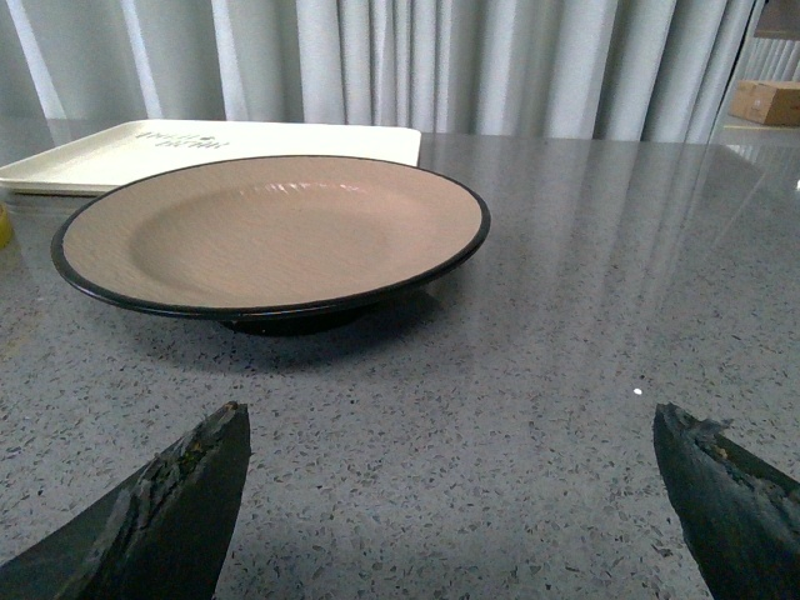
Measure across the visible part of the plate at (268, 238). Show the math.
Actual size ≈ 20.6 cm
Edge pixels: (52, 255), (489, 222)
Size in pixels = √((489 − 52)² + (255 − 222)²) = 438 px
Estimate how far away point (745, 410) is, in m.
0.213
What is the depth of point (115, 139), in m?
0.614
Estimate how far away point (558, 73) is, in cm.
66.7
